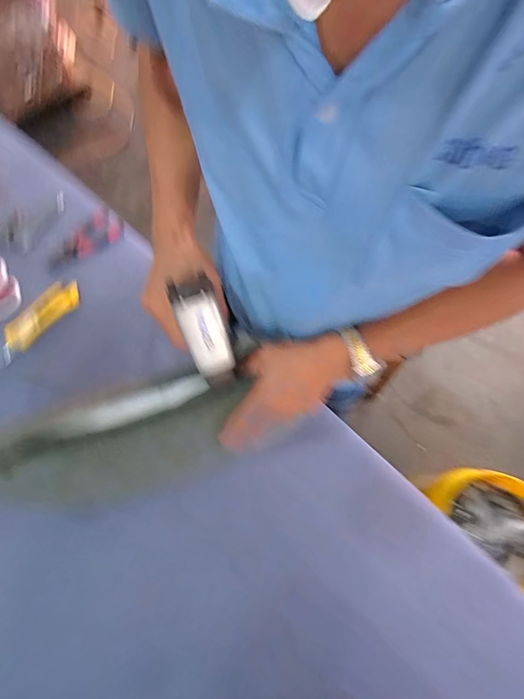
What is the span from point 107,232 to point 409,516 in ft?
2.542

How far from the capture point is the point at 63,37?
155.0 cm

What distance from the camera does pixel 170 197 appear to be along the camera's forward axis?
1.163 ft

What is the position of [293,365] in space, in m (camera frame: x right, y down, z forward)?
(0.036, 0.017, 0.368)

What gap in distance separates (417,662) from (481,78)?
69.5 centimetres

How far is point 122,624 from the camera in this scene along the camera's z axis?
1.354 feet

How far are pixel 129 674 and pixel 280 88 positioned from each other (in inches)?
23.52

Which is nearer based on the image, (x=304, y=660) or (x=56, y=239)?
(x=304, y=660)

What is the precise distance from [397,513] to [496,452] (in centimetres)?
101.1

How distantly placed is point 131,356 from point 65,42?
1.909 metres

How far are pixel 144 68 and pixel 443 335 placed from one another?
40.2cm

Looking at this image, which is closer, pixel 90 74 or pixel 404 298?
pixel 404 298

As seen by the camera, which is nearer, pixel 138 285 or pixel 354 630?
pixel 354 630

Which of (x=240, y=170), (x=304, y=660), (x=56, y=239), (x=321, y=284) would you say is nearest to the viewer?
(x=240, y=170)

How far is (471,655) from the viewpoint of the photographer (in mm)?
496

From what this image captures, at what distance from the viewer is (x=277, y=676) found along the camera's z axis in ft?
1.471

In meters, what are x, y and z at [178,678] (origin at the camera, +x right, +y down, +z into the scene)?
(-0.103, 0.406, 0.408)

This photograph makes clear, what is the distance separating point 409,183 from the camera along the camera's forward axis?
0.594 ft

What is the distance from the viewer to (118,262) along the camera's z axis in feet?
2.156

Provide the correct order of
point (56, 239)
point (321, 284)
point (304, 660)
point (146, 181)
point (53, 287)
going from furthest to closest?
point (146, 181), point (56, 239), point (53, 287), point (304, 660), point (321, 284)

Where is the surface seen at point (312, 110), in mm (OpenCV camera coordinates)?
(27, -128, 178)

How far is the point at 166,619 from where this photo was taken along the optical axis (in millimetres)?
429

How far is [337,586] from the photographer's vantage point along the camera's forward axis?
0.522m
